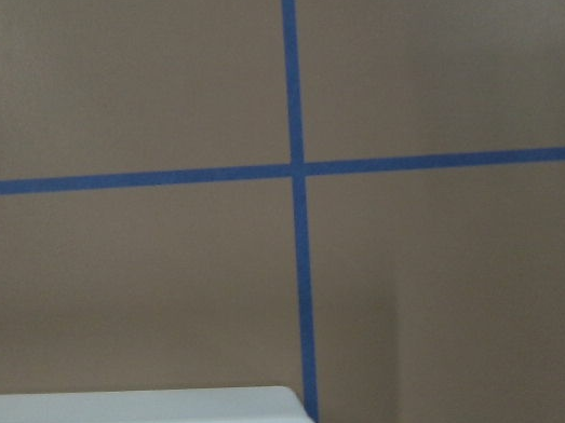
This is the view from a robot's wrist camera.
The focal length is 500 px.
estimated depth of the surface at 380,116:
37.6 cm
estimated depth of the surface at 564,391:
36.2 cm
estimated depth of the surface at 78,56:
37.6 cm
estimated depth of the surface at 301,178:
37.1 cm
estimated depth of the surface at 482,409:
36.0 cm
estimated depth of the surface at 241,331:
36.2 cm
